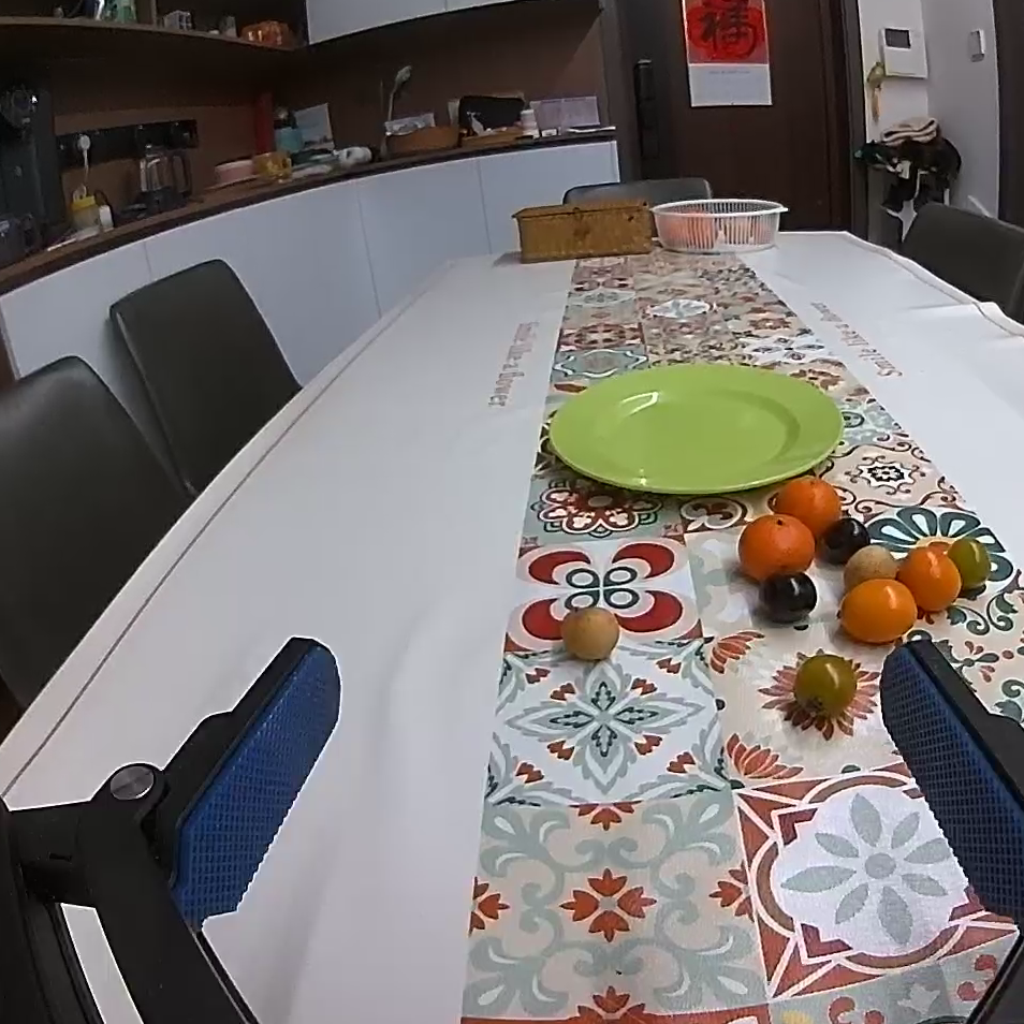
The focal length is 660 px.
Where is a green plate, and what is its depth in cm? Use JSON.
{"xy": [691, 427], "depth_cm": 50.9}
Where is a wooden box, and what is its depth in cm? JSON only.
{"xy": [590, 229], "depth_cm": 119.2}
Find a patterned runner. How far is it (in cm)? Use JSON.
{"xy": [727, 917], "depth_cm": 18.3}
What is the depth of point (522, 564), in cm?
38.1
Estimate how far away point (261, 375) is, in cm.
115.3
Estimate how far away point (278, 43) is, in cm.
171.1
